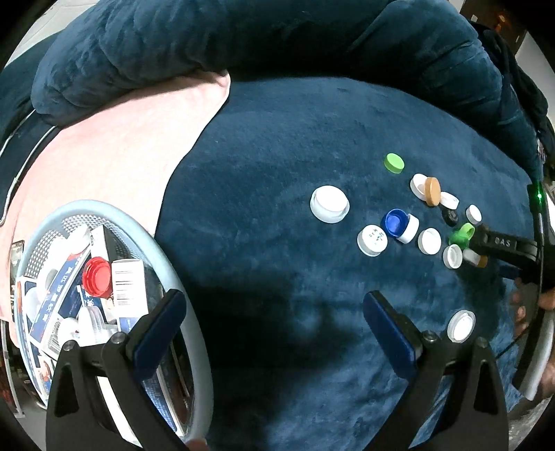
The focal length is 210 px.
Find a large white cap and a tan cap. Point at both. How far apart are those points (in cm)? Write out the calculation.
Large white cap: at (330, 203), depth ≈ 20.6 cm
Tan cap: at (432, 191), depth ≈ 22.1 cm
Difference across the image ≈ 15.2 cm
Depth difference = 22.1 − 20.6 = 1.5 cm
Straight-line distance = √(difference across the image² + depth difference²) = √(15.2² + 1.5²) = 15.3 cm
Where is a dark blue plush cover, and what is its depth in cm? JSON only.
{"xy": [271, 146], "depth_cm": 26.2}
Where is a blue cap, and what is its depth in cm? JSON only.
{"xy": [394, 222], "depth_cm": 21.3}
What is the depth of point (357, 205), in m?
0.23
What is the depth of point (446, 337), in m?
0.17
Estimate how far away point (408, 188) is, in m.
0.25
